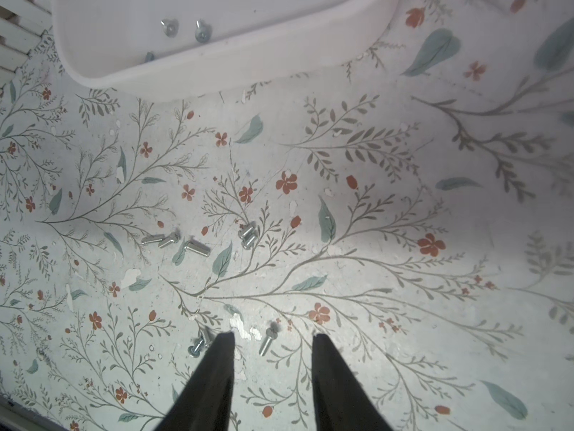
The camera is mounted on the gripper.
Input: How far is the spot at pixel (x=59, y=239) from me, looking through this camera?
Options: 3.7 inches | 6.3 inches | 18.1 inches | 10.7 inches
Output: 10.7 inches
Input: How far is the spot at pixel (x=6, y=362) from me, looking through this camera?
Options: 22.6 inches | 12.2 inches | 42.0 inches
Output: 12.2 inches
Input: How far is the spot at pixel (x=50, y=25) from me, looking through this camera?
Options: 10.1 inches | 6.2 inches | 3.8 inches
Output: 10.1 inches
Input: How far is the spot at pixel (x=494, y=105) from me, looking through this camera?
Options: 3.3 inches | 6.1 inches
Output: 6.1 inches
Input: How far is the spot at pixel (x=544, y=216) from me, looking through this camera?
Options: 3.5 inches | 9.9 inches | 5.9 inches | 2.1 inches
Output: 5.9 inches
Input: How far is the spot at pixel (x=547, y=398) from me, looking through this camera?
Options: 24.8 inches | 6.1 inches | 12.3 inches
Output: 6.1 inches
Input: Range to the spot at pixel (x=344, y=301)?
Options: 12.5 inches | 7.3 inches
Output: 7.3 inches
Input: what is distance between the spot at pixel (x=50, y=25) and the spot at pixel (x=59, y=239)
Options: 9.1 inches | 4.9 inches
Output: 9.1 inches
